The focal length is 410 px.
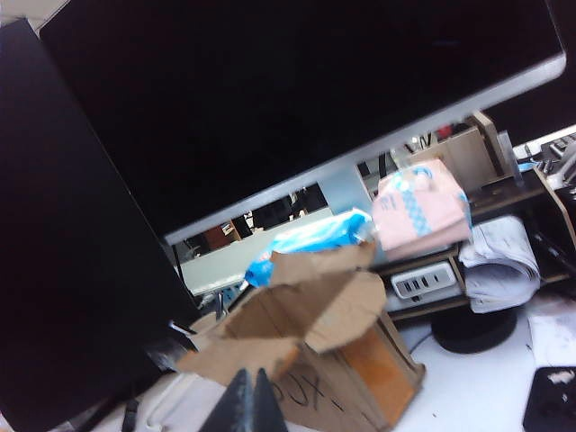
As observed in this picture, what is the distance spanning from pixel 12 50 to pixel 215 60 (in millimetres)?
344

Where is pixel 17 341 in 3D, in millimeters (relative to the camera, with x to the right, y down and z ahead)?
(-466, 215, 693)

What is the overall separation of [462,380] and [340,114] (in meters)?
0.354

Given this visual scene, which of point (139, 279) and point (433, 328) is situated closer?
point (433, 328)

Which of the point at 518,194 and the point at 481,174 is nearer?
the point at 518,194

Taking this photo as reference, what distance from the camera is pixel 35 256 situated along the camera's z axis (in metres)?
0.687

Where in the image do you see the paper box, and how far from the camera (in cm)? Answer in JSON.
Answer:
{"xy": [306, 342], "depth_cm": 38.1}

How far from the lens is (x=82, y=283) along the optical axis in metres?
0.709

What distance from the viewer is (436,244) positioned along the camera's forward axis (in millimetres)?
490

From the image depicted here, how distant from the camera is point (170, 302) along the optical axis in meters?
0.750

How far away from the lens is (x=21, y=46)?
65.3cm

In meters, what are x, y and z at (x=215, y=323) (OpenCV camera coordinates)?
(-0.140, 0.197, 0.742)

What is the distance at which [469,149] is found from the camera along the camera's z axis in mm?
647

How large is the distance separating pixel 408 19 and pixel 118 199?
0.533 metres

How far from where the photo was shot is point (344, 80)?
0.539m

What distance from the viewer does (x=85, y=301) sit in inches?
28.11

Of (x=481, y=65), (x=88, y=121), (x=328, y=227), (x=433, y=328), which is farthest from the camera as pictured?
(x=88, y=121)

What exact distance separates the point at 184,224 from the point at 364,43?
0.410m
